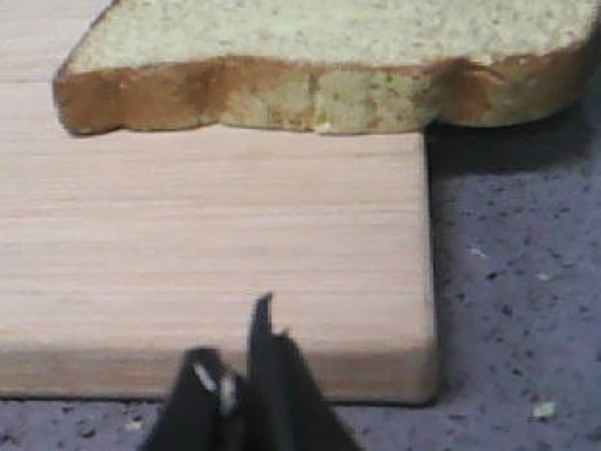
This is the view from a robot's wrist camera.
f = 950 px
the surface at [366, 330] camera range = 19 cm
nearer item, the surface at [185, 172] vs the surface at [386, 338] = the surface at [386, 338]
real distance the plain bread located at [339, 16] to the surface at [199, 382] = 17 cm
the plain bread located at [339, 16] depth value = 26 cm
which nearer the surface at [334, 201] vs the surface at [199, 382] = the surface at [199, 382]
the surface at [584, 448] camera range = 18 cm
